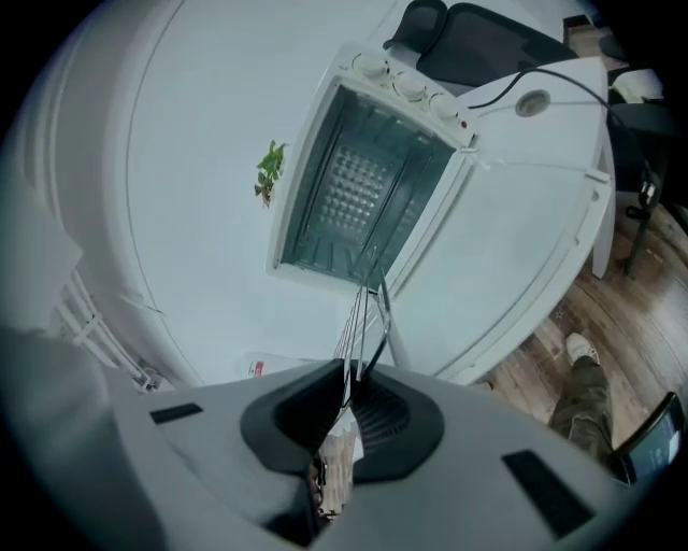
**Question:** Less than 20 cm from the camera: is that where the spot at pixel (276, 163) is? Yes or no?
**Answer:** No.

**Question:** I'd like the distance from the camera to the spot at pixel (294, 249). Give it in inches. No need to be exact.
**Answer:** Estimated at 14 in.

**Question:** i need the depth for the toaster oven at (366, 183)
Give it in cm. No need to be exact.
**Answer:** It's about 44 cm away.

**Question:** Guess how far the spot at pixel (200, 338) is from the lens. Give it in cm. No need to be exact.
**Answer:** I'd estimate 111 cm.

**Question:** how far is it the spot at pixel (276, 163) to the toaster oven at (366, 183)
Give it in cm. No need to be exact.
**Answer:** About 26 cm.

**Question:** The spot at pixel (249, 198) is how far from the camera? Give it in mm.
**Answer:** I'd estimate 575 mm.

